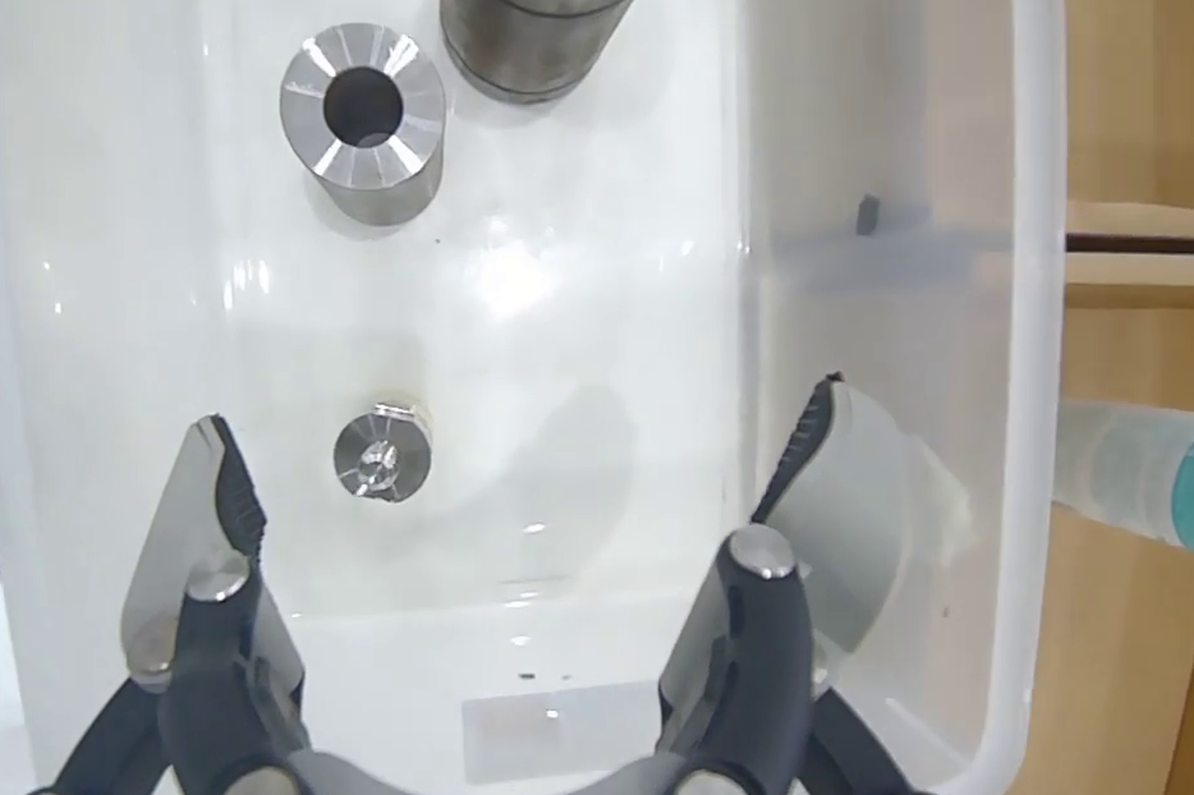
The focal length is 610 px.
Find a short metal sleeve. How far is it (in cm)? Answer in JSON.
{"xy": [363, 125], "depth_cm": 14.7}
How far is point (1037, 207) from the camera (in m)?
0.111
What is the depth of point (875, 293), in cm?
15.1
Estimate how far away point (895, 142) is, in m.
0.140
